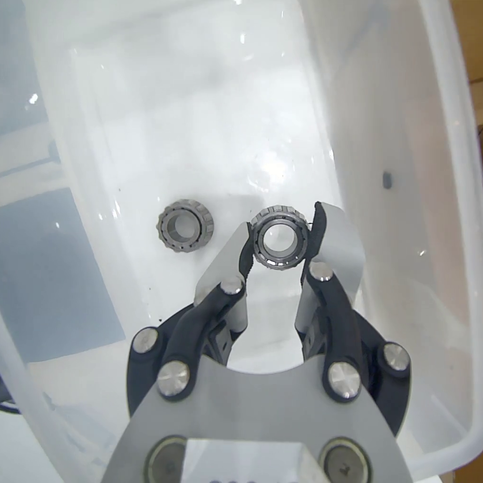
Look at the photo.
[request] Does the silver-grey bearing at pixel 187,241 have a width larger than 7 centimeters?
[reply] nope
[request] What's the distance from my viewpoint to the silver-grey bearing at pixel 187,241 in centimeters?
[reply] It's roughly 15.9 centimeters from the lens.
